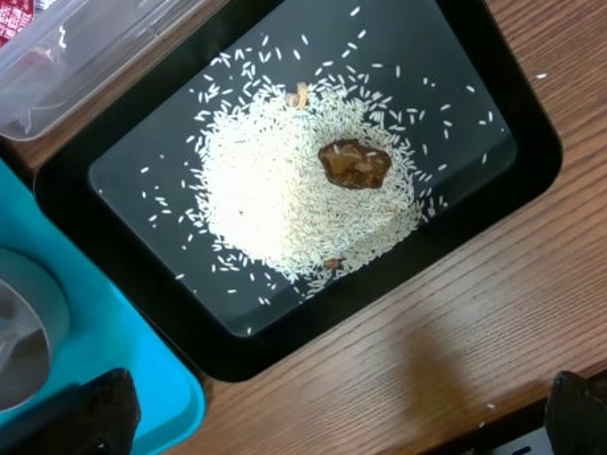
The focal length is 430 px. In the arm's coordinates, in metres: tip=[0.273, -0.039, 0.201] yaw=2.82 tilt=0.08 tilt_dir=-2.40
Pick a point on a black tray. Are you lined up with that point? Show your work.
Black tray: at (83, 185)
Spot straight below the gripper: (331, 184)
Error right in the picture ≈ -0.166 m
Error up in the picture ≈ -0.005 m
Picture right, in the arm's axes = (cos(yaw), sin(yaw)) = (cos(2.82), sin(2.82)) = (-0.949, 0.316)
Picture up, in the arm's axes = (-sin(yaw), cos(yaw)) = (-0.316, -0.949)
Move = error right * picture right + error up * picture up = -0.166 * (-0.949, 0.316) + (-0.005) * (-0.316, -0.949) = (0.159, -0.048) m
Goal = tip + move = (0.273, -0.039) + (0.159, -0.048) = (0.432, -0.087) m
Length of the move = sqrt(0.159^2 + (-0.048)^2) = 0.166 m
Lined up (within 0.02 m)? 0.166 >= 0.02, so no
